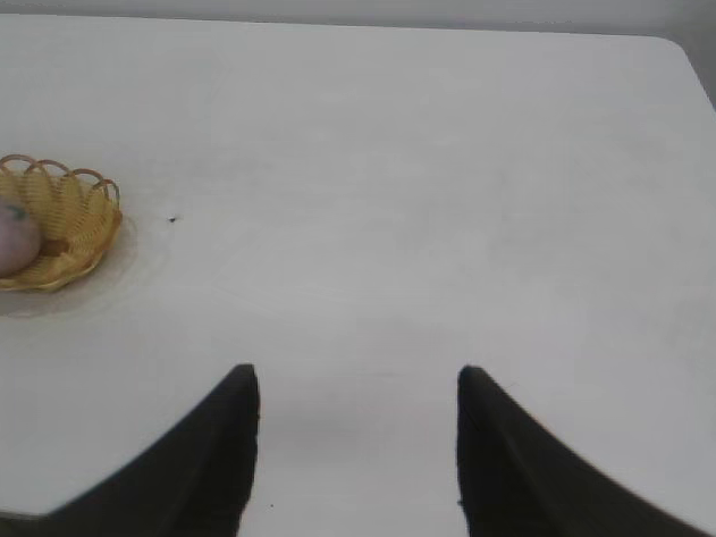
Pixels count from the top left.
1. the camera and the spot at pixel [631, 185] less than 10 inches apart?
no
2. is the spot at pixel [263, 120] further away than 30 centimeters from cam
yes
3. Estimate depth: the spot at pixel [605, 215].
It's roughly 44.2 centimeters from the lens.
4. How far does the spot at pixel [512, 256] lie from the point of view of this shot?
The depth is 41.7 centimeters.
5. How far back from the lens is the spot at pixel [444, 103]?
The spot at pixel [444, 103] sits about 53.4 centimeters away.
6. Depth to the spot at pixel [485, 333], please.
Close to 37.7 centimeters.
